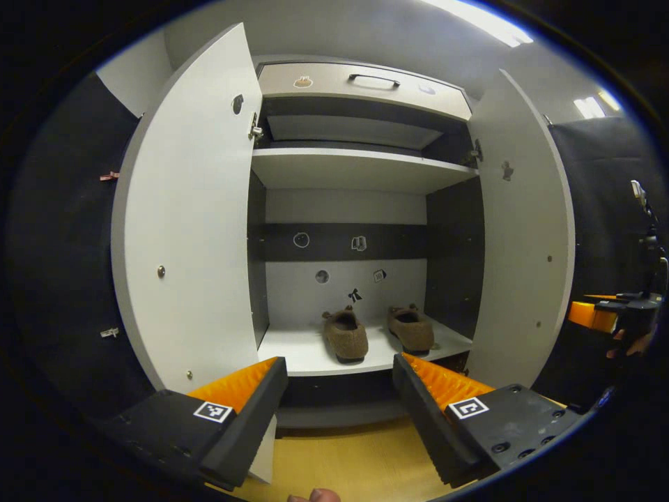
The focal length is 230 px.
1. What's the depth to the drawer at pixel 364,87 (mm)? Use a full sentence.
The distance from the camera to the drawer at pixel 364,87 is 362 millimeters.
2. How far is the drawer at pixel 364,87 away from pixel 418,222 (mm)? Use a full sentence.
The vector from the drawer at pixel 364,87 to pixel 418,222 has a length of 484 millimeters.
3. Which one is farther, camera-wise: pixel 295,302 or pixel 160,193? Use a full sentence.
Measured from the camera, the farther of pixel 295,302 and pixel 160,193 is pixel 295,302.
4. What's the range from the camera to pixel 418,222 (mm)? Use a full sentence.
Measured from the camera, pixel 418,222 is 676 millimeters away.
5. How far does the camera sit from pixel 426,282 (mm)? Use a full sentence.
Pixel 426,282 lies at roughly 665 millimeters from the camera.
